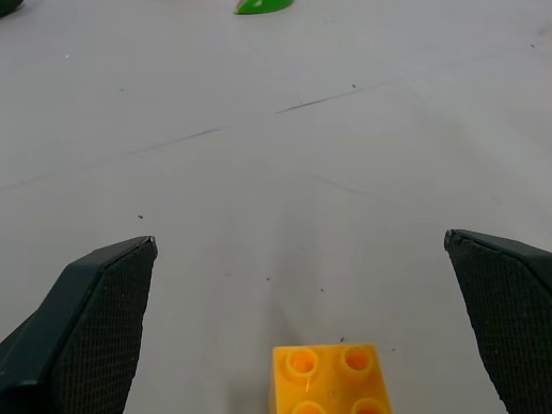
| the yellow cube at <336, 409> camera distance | 11.7 cm |
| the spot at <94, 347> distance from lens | 6.5 cm |
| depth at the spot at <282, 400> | 11.8 cm |
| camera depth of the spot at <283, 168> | 26.4 cm |
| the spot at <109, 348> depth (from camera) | 7.0 cm |
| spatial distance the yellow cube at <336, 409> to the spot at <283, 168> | 16.9 cm |
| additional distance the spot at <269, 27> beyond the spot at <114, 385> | 37.3 cm |
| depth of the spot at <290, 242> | 21.7 cm |
